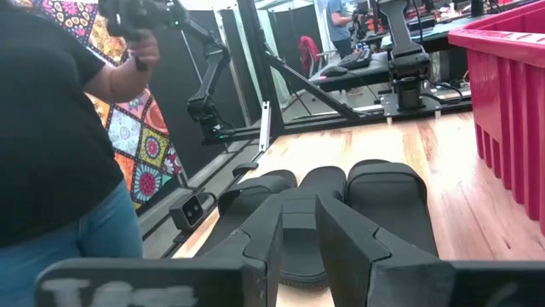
What's the camera's distance to point x=504, y=165?
Answer:
13.9 in
is point x=291, y=165 closer than 55 in to the camera
True or false?
Answer:
true
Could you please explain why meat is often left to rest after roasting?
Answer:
Resting lets the juices settle back through the meat, so it stays moister when it is sliced.
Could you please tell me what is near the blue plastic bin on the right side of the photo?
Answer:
The bin is actually pink, beside a black robot arm.
camera to point x=335, y=238 longer than camera to the person at x=51, y=128? True or false?
Answer:
false
How far does point x=277, y=97 lie from the point of view of this shot?
Answer:
30.8 in
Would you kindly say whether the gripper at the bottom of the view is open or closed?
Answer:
It looks nearly closed.
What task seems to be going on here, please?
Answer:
Someone seems to be operating or setting up robot arms at a table with black slippers or sandals on it.
